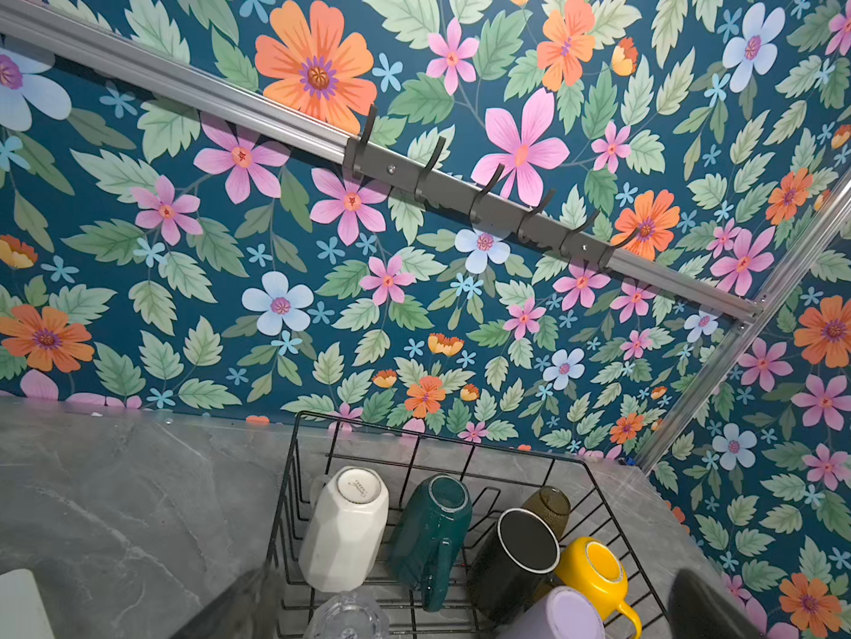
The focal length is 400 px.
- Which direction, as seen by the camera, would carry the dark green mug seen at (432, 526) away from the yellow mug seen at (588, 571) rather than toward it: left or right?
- Left
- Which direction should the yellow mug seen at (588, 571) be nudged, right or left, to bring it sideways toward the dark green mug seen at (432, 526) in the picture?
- Left
